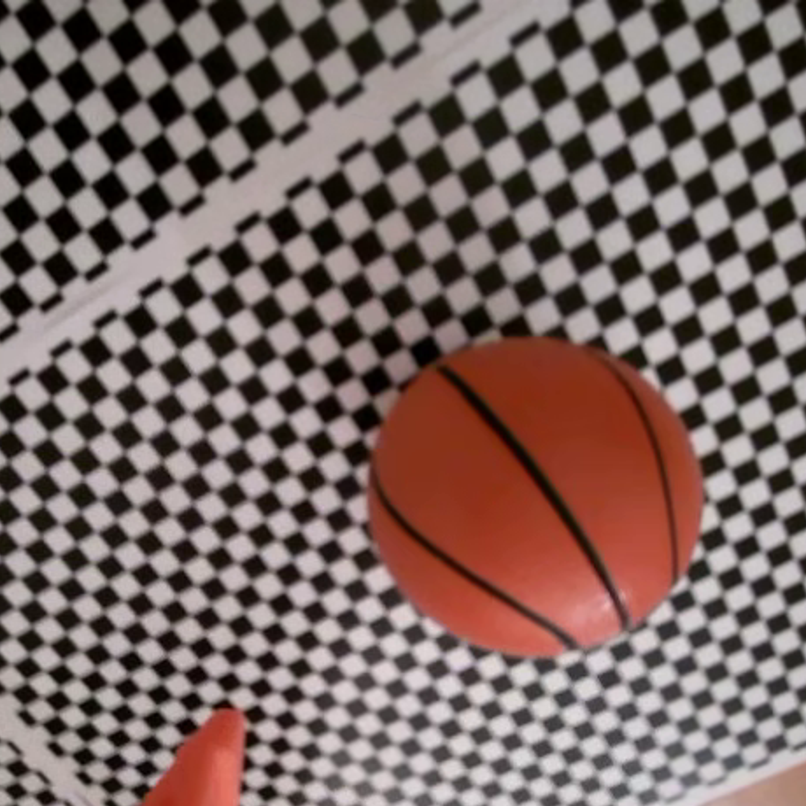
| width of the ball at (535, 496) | 5.7 centimeters |
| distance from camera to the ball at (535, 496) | 9.8 centimeters |
